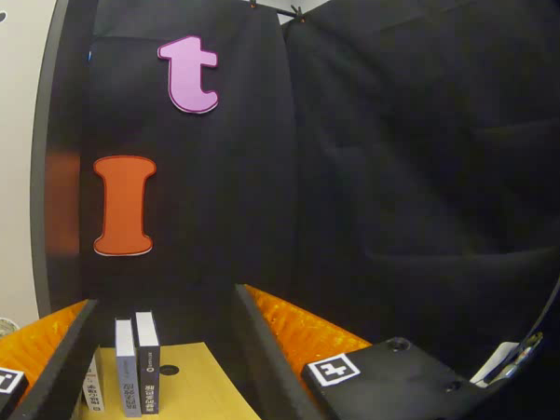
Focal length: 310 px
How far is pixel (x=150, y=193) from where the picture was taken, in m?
0.72m

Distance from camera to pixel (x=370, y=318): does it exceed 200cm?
No

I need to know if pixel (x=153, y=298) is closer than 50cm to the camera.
No

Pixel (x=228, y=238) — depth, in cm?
84cm

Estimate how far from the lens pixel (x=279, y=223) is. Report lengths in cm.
92cm

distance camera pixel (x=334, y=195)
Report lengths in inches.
35in

